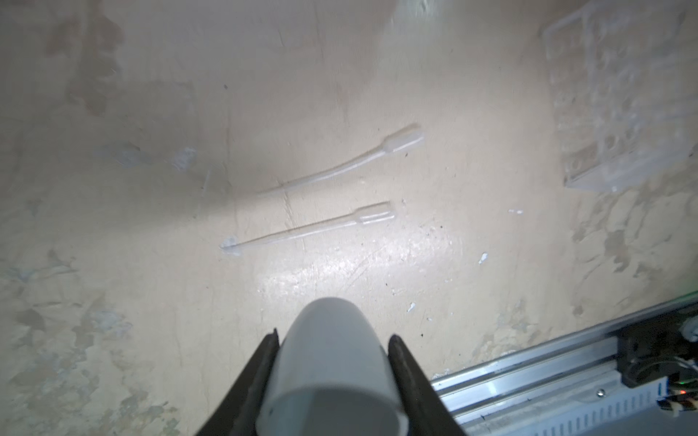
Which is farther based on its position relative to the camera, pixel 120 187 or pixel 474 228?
pixel 474 228

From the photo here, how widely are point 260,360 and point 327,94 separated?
0.17 metres

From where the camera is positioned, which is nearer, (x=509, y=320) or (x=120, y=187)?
(x=120, y=187)

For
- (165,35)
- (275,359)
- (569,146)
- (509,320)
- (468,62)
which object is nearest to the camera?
(275,359)

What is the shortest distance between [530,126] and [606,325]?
0.23 meters

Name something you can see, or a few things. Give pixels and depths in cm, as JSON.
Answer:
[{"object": "beige mottled table", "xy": [340, 264], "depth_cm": 21.1}]

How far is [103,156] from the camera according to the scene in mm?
172

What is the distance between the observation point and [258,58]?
175 millimetres

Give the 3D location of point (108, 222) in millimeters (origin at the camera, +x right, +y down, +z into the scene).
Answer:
(-166, 9, 180)

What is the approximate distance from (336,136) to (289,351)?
0.15 metres

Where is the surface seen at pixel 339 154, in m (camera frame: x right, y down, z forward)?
(0.003, -0.042, 0.195)

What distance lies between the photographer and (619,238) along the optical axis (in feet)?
0.82

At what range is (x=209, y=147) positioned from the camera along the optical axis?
180 mm

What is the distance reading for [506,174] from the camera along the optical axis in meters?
0.22

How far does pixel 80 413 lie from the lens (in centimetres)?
20.2

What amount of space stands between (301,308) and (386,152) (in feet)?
0.47

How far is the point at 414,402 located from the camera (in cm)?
6.6

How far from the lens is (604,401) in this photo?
28.6cm
